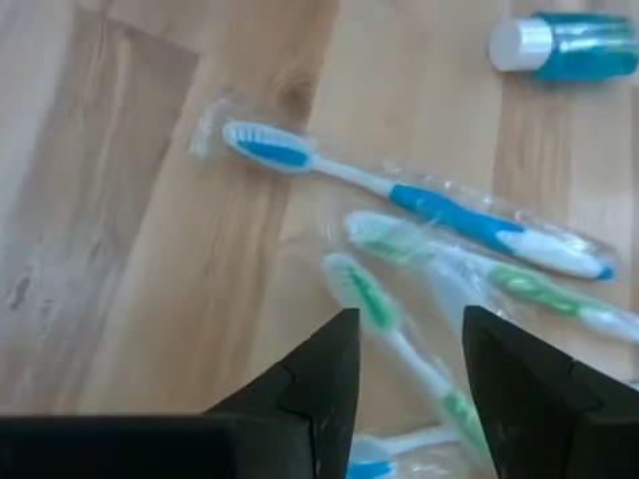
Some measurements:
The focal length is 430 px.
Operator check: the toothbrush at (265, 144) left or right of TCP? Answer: left
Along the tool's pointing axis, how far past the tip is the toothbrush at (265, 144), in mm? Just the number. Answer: 59
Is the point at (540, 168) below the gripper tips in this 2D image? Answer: no
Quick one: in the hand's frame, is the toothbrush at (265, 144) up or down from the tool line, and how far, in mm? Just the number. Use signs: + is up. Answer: 36
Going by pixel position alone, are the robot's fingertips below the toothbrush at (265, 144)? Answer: yes
